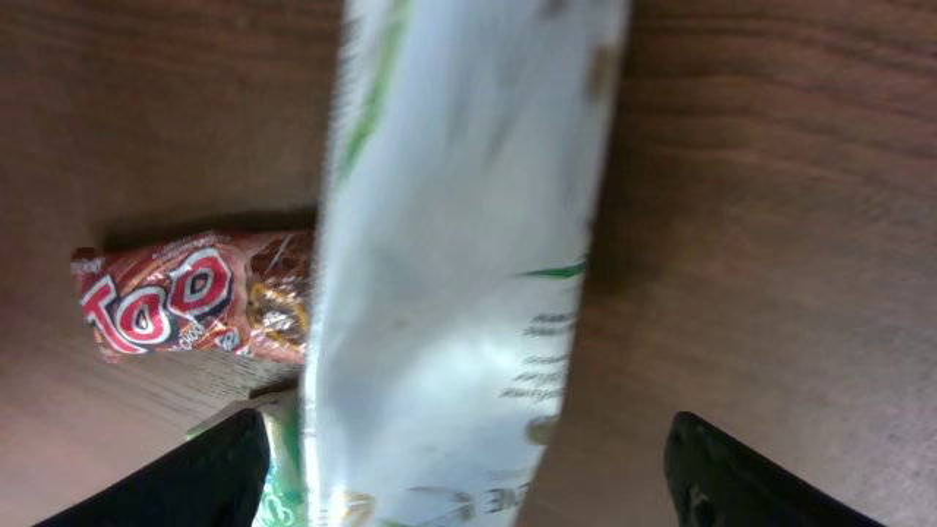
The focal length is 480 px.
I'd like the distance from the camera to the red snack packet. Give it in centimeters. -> 16.4 centimeters
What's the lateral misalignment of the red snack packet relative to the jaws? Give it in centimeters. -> left 9.0 centimeters
